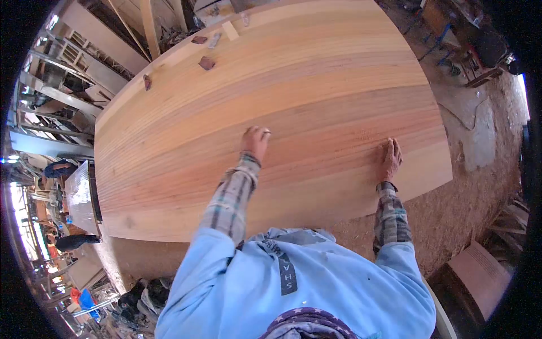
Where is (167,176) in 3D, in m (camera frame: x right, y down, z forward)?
(-0.486, 0.055, 0.722)

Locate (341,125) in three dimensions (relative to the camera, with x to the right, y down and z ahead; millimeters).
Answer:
(245, -133, 544)

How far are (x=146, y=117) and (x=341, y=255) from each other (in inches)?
40.59

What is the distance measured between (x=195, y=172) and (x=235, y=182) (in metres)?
0.341

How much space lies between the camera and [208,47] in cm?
67.2

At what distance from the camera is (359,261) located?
24.5 cm

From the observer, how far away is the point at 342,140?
544 mm

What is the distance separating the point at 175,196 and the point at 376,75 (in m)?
1.005

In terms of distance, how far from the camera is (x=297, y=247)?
30.9 centimetres

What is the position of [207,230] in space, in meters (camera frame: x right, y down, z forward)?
(-0.122, 0.130, 0.313)

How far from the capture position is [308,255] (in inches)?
11.10

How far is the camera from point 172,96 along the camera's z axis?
71.2 cm

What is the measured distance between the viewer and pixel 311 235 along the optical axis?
0.390 metres

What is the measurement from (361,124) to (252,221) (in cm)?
53.8

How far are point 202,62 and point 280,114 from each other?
0.477 m

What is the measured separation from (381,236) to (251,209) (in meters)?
0.460

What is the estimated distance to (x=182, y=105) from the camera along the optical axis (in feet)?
2.276

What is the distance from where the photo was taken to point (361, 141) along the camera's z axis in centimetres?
53.5
